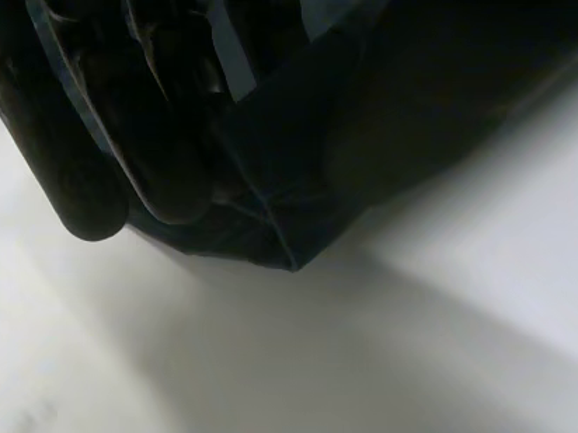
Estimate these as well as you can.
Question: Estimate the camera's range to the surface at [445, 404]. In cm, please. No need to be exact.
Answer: Its depth is about 14 centimeters.

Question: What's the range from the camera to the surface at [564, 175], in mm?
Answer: Around 177 millimeters.

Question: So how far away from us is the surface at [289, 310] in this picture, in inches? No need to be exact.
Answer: Looks like 7 inches.

